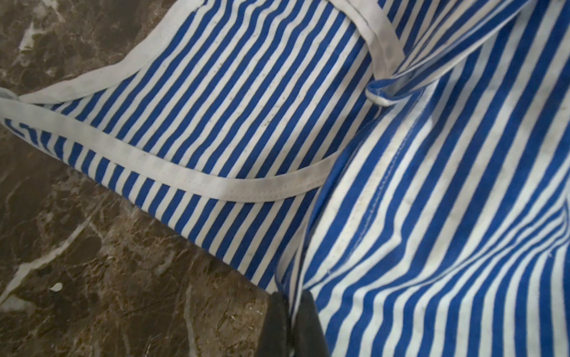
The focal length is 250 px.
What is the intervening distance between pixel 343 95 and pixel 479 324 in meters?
0.129

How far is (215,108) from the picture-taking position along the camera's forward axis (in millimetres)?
153

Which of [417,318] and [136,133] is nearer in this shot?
[417,318]

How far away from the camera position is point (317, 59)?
154mm

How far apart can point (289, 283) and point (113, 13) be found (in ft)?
0.647

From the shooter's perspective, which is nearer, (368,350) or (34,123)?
(368,350)

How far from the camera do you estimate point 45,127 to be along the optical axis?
153 mm

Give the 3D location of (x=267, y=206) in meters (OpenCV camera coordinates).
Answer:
(-0.010, 0.014, 0.145)

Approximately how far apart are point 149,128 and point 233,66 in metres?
0.061

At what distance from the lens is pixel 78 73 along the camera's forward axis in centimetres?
16.4

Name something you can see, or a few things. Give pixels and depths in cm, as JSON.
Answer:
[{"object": "white binding", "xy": [151, 166], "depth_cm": 14.9}]

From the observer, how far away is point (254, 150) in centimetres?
15.0

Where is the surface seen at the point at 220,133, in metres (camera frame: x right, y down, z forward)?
(-0.038, -0.025, 0.151)

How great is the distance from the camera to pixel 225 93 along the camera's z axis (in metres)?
0.154

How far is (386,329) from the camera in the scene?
0.421ft

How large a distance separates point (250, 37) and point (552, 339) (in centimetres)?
21.5

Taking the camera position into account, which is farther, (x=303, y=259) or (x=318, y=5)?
(x=318, y=5)

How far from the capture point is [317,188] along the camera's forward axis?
5.67 inches
